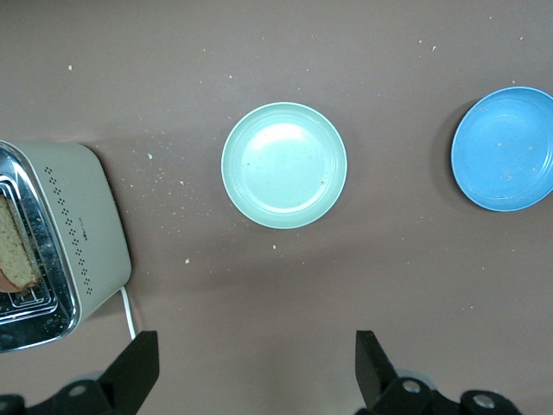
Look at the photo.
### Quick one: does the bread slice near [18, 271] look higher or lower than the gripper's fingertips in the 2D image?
higher

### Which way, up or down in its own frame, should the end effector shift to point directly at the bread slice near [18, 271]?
down

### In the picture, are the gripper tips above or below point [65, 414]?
above

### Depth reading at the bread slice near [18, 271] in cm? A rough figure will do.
36 cm

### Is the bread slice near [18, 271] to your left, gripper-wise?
yes

